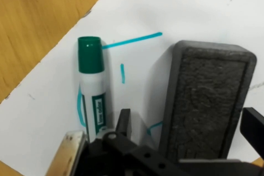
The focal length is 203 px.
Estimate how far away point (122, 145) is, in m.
0.10
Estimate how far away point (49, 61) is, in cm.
15.8
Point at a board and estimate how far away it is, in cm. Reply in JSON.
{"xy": [42, 110], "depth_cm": 17.3}
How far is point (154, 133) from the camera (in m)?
0.18
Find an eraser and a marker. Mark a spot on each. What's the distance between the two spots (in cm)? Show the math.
Eraser: pixel (206, 102), depth: about 13.7 cm
Marker: pixel (92, 80), depth: about 14.2 cm
Gap across the image: about 8.0 cm
Depth gap = 14.2 - 13.7 = 0.5 cm
Distance = sqrt(gap across the image^2 + depth gap^2) = sqrt(8.0^2 + 0.5^2) = 8.0 cm
